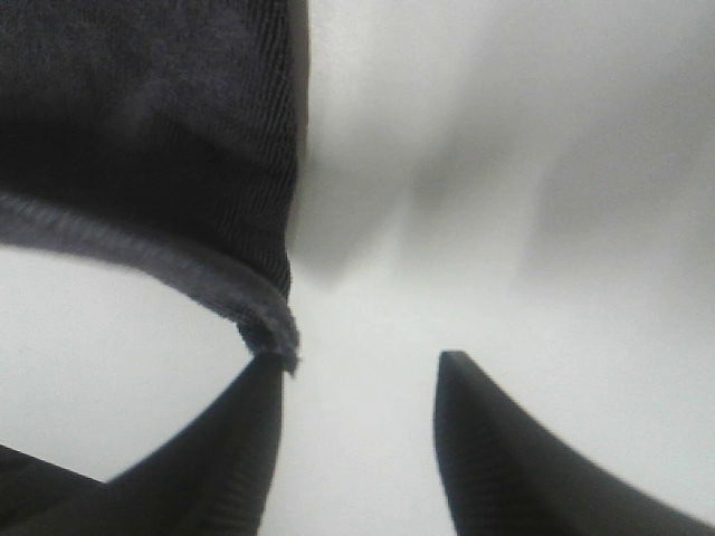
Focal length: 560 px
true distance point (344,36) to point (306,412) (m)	0.146
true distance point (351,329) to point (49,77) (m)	0.119
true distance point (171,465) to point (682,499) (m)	0.193
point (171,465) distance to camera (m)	0.075
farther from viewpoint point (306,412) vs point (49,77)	point (306,412)
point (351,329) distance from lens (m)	0.192
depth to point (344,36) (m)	0.139
